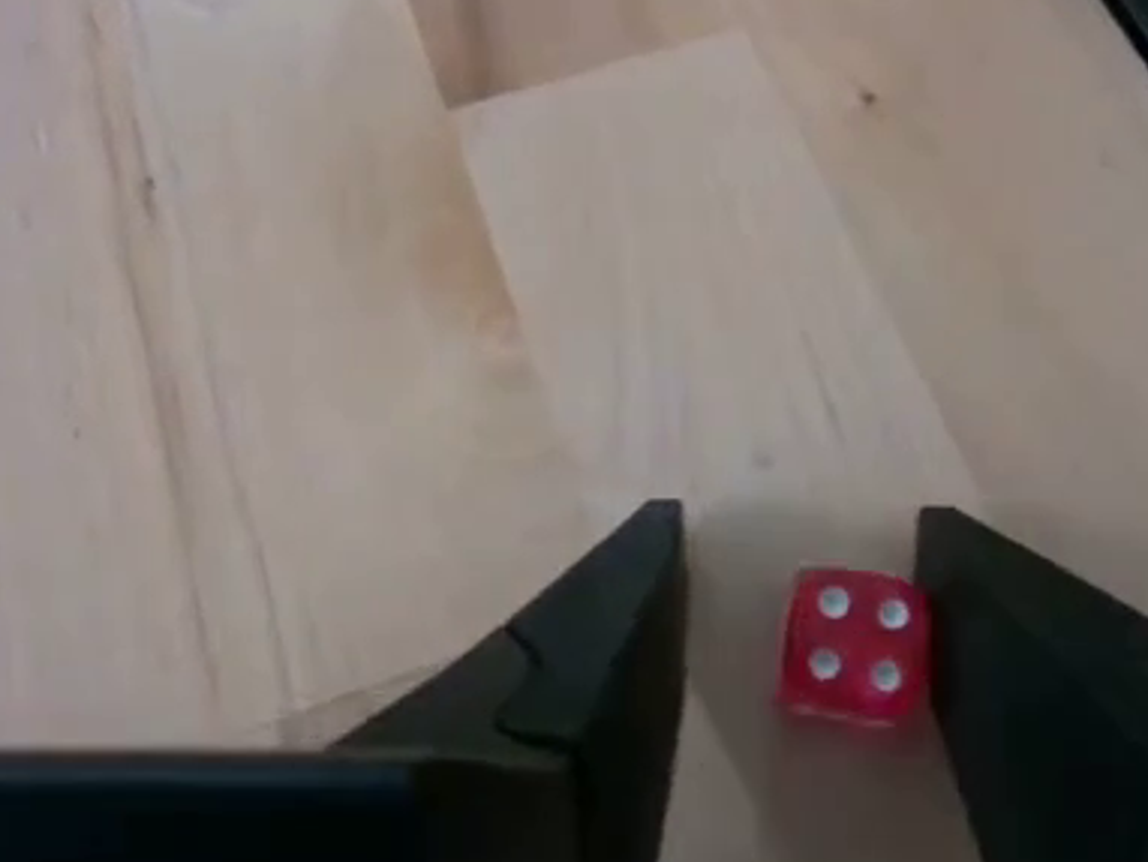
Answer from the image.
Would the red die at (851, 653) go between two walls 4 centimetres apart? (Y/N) Y.
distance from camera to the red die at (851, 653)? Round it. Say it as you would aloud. Ten centimetres.
